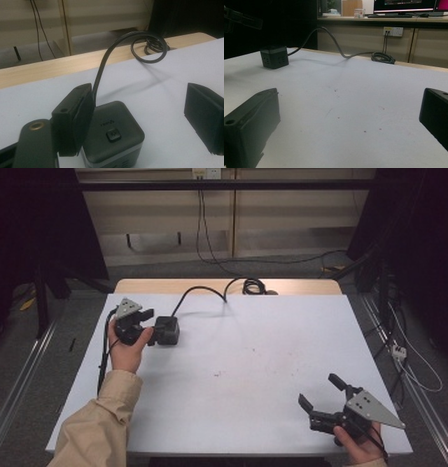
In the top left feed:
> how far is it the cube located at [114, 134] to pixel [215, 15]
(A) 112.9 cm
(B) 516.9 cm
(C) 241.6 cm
(A)
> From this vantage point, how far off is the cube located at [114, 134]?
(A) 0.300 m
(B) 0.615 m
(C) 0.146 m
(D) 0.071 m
(C)
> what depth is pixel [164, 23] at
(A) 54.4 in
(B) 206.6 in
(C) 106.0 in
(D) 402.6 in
(A)
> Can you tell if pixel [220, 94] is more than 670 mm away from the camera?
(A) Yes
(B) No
(B)
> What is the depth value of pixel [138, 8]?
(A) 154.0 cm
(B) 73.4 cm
(A)
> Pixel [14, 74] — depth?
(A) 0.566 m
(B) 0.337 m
(B)
